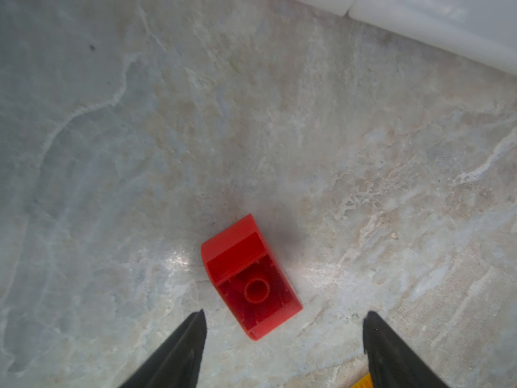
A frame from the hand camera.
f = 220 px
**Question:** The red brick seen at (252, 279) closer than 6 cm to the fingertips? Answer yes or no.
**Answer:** Yes

